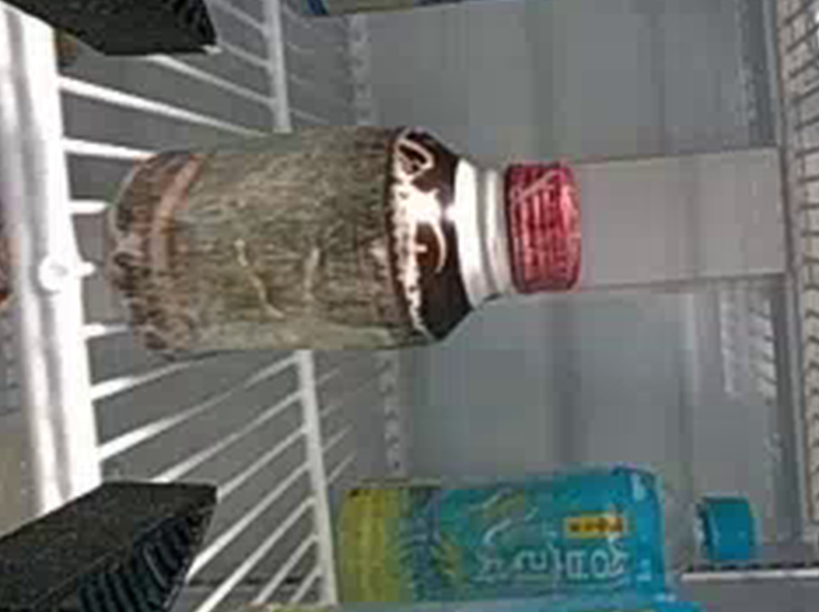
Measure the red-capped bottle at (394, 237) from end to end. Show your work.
Actual span: about 12.9 cm
Edge pixels: (109, 248), (577, 230)
Apparent span = sqrt((577 - 109)^2 + (248 - 230)^2) = 468 px
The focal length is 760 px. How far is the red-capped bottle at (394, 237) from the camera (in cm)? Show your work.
Depth = focal length * actual span / apparent span = 760 * 12.9 / 468 = 20.9 cm
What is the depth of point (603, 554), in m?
0.356
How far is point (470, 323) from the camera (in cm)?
54.1
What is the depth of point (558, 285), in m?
0.222
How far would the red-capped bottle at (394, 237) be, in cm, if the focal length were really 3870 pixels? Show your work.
Depth = focal length * actual span / apparent span = 3870 * 12.9 / 468 = 106.7 cm
